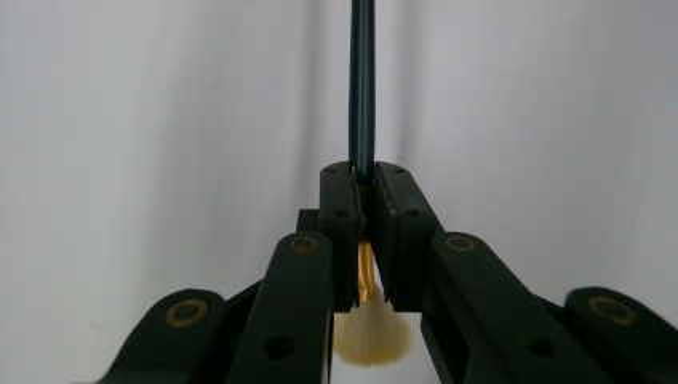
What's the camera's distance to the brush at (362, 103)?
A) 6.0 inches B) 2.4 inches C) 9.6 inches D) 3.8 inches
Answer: D
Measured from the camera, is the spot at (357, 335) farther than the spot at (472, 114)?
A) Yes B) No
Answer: B
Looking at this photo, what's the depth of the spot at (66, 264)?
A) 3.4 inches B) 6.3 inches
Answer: B
